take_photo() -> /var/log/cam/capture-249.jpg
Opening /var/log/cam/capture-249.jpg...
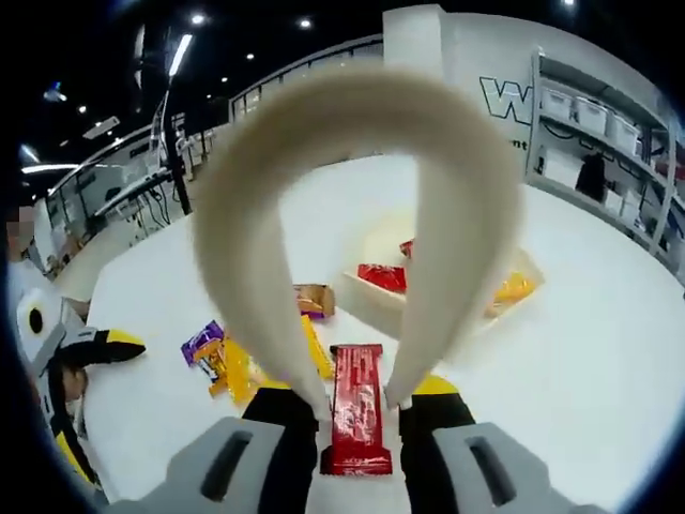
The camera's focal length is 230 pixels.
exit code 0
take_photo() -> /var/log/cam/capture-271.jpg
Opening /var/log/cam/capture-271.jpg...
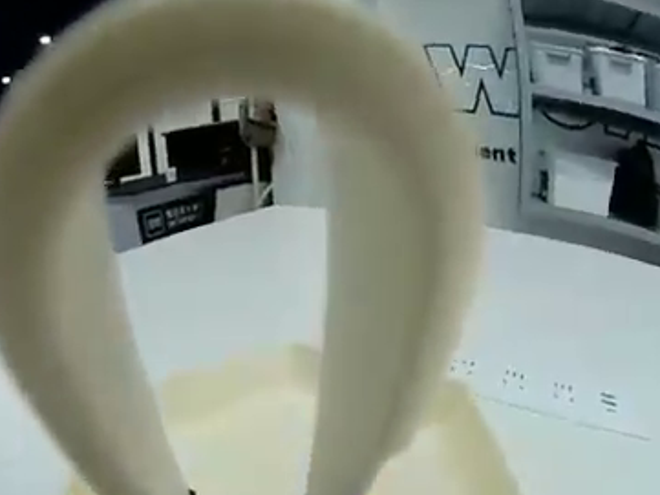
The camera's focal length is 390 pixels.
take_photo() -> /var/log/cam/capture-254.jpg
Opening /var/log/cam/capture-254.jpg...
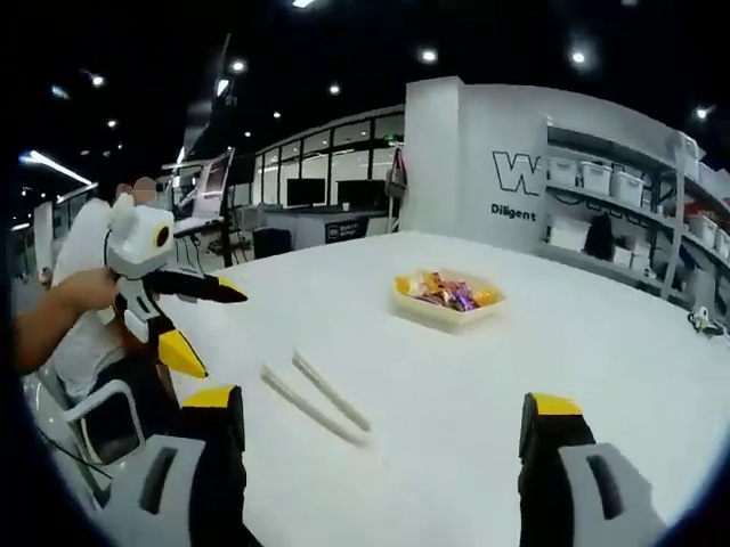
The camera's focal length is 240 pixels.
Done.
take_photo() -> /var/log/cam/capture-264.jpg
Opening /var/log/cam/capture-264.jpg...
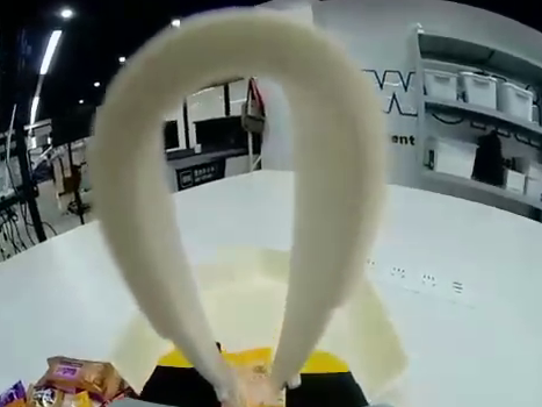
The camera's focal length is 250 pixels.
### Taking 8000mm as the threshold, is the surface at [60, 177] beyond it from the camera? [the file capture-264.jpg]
No.

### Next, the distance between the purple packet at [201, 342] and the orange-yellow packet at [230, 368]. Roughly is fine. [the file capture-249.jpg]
The distance is about 46mm.

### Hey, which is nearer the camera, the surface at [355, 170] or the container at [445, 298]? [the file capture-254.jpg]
Going with the container at [445, 298].

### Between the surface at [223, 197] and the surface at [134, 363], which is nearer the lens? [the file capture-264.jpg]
Looks like the surface at [134, 363].

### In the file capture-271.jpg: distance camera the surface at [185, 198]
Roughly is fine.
About 2124mm.

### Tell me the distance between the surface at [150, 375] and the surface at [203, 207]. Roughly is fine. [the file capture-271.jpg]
Best guess: 2115mm.

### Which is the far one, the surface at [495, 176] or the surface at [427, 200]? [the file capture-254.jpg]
I'd go with the surface at [427, 200].

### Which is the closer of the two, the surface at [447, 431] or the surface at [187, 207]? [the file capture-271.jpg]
It's the surface at [447, 431].

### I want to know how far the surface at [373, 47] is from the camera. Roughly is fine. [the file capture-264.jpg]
Roughly 2005mm.

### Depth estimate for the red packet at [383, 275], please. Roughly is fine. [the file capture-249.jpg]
The camera is 202mm from the red packet at [383, 275].

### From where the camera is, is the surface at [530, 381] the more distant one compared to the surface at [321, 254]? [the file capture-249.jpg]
No.

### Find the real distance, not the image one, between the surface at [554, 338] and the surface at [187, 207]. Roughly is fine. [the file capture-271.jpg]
Around 2125mm, point to point.

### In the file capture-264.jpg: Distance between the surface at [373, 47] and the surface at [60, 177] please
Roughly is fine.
Approximately 4968mm.

